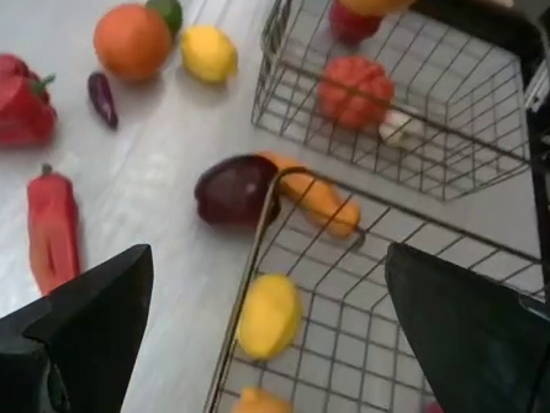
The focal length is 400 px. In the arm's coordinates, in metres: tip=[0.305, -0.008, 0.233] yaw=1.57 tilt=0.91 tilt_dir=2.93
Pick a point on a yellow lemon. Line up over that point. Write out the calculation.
Yellow lemon: at (209, 49)
Where the gripper would land: (170, 370)
Gap right in the image ≈ 0.010 m
Gap up in the image ≈ 0.301 m
Image right, in the arm's axes = (cos(yaw), sin(yaw)) = (cos(1.57), sin(1.57)) = (0.001, 1.000)
Image up, in the arm's axes = (-sin(yaw), cos(yaw)) = (-1.000, 0.001)
Move = gap right × image right + gap up × image up = 0.010 × (0.001, 1.000) + 0.301 × (-1.000, 0.001) = (-0.301, 0.010) m
New position = tip + move = (0.305, -0.008) + (-0.301, 0.010) = (0.004, 0.002) m
Length of the move = √((-0.301)² + 0.010²) = 0.301 m
Lined up already (within 0.02 m)? 0.301 ≥ 0.02, so no
